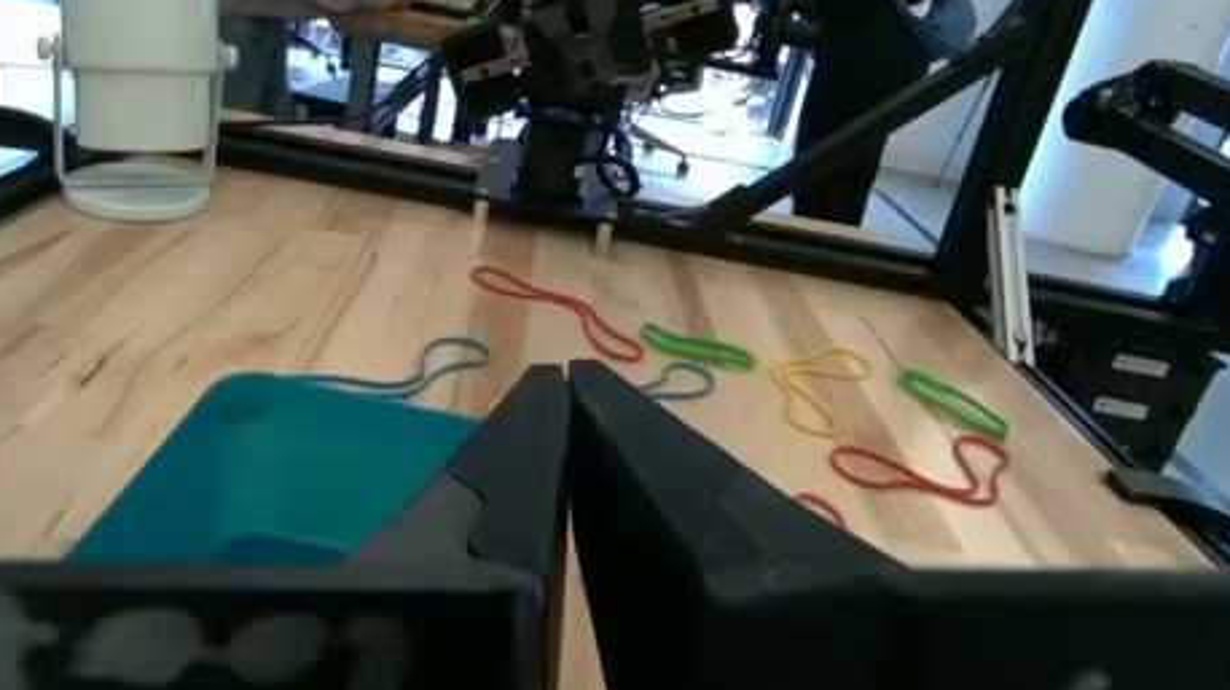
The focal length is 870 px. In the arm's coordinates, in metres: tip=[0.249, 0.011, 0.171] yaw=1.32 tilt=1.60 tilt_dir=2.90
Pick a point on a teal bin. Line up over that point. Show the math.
Teal bin: at (294, 460)
Spot straight below the gripper: below the picture
Gap right in the picture ≈ -0.065 m
Gap up in the picture ≈ 0.200 m
Picture right, in the arm's axes = (cos(yaw), sin(yaw)) = (cos(1.32), sin(1.32)) = (0.248, 0.969)
Picture up, in the arm's axes = (-sin(yaw), cos(yaw)) = (-0.969, 0.248)
Move = gap right * picture right + gap up * picture up = -0.065 * (0.248, 0.969) + 0.200 * (-0.969, 0.248) = (-0.210, -0.013) m
Target = tip + move = (0.249, 0.011) + (-0.210, -0.013) = (0.039, -0.002) m
Distance to move = sqrt((-0.210)^2 + (-0.013)^2) = 0.210 m
Lined up before moving (within 0.02 m)? 0.210 >= 0.02, so no
